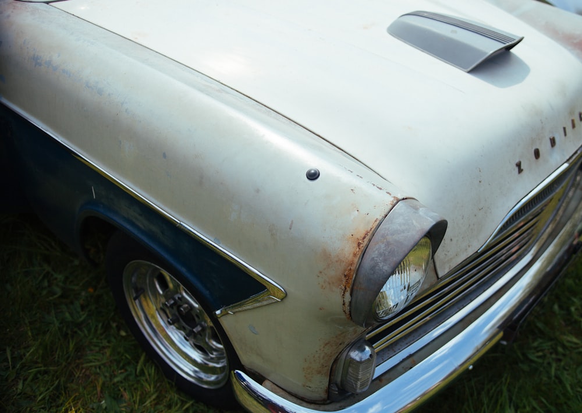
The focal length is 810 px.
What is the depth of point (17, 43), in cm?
206.1
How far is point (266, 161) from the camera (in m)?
1.685
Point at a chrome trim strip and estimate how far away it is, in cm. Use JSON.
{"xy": [528, 199], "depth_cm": 192.4}
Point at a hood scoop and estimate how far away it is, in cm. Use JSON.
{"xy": [451, 38], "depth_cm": 208.0}
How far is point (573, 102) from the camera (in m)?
2.097
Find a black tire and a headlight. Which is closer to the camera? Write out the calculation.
Black tire: pixel (171, 322), depth ≈ 221.4 cm
Headlight: pixel (395, 262), depth ≈ 155.0 cm
Compare the depths: 155.0 < 221.4
Closer: headlight
